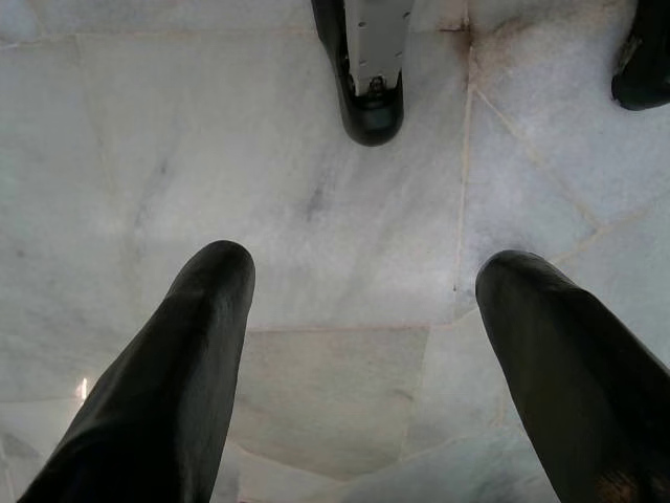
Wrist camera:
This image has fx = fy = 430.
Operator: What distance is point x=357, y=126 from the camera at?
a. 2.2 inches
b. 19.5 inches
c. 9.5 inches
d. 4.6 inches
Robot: b
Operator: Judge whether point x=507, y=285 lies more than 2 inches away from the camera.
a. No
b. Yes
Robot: b
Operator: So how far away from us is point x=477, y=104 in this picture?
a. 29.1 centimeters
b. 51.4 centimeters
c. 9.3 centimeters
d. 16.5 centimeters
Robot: b
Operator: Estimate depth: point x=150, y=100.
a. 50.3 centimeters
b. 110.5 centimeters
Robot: a
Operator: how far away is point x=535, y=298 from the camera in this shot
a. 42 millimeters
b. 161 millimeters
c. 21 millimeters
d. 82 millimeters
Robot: d
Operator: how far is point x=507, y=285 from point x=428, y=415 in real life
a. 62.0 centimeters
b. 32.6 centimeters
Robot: a
